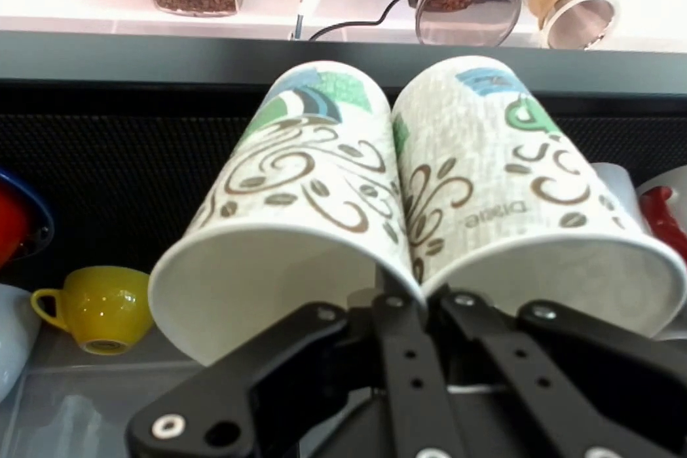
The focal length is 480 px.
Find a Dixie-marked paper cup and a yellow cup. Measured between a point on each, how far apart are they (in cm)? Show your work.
Dixie-marked paper cup: at (520, 227), depth ≈ 13.1 cm
Yellow cup: at (104, 316), depth ≈ 42.6 cm
Gap in the image plane ≈ 25.7 cm
Depth gap = 42.6 − 13.1 = 29.5 cm
Straight-line distance = √(gap in the image plane² + depth gap²) = √(25.7² + 29.5²) = 39.1 cm
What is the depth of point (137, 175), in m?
0.336
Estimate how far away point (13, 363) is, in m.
0.447
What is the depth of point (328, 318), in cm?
11.8
